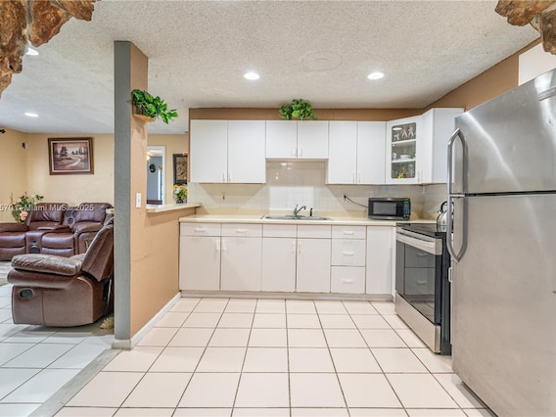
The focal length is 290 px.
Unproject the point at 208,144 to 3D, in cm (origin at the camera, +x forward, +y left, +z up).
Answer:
(370, 89, 82)

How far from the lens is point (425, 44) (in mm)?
2197

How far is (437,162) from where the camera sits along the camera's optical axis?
3.09 meters

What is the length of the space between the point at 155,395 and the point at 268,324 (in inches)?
46.3

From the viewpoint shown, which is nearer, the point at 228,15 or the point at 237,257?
the point at 228,15

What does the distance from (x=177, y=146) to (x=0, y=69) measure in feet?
17.3

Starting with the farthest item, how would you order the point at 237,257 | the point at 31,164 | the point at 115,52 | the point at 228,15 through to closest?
the point at 31,164 → the point at 237,257 → the point at 115,52 → the point at 228,15

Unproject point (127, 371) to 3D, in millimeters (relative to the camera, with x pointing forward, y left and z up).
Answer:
(1984, 1025, -1114)

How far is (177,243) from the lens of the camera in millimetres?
3323

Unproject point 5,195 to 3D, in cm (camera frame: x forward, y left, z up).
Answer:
(557, 520, 25)

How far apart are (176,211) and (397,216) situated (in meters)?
2.63

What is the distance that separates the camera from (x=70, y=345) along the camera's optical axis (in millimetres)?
2331

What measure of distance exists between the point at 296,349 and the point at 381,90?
2.75 meters

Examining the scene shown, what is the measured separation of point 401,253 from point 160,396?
8.02ft

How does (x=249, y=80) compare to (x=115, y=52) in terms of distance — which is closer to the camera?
(x=115, y=52)

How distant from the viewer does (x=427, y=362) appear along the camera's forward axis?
2111 mm

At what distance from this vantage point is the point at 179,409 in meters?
1.62

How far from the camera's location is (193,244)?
3376 mm

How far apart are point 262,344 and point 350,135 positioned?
104 inches

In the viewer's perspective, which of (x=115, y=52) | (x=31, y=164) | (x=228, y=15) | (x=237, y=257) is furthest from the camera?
(x=31, y=164)

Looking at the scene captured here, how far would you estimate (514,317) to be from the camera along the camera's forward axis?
4.55 ft

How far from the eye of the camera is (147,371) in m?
1.99

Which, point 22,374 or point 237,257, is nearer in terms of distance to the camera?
point 22,374
